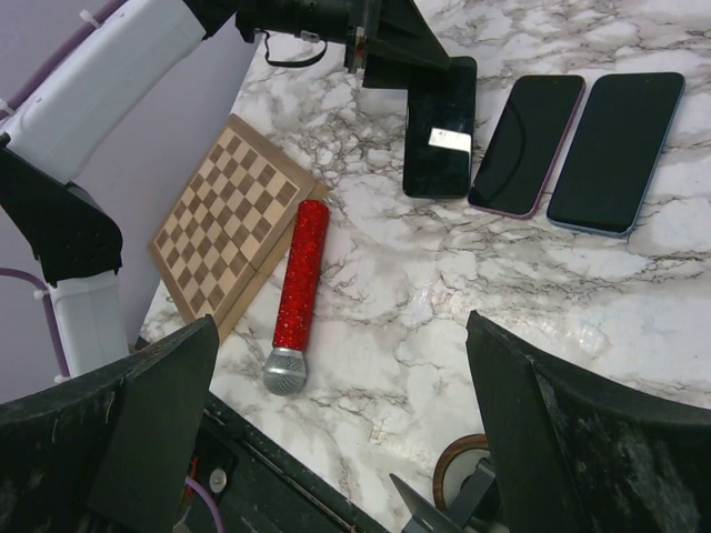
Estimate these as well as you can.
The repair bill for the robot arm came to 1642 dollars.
Operator: The blue phone near (617, 151) or the spot at pixel (89, 183): which one is farther away from the camera?
Robot: spot at pixel (89, 183)
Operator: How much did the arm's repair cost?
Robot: 1642 dollars
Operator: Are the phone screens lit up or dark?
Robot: Dark
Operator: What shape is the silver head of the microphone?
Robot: Round, like a ball
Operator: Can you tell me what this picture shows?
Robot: A marbled tabletop holds three phones, a checkered wooden board and a red glittery microphone, with parts of a robot arm and gripper in view.
Operator: Can you tell how far the purple phone near (526, 144) is from the camera in cm?
Robot: 42.0
Operator: The black phone near (441, 128) — depth in cm?
Robot: 45.4
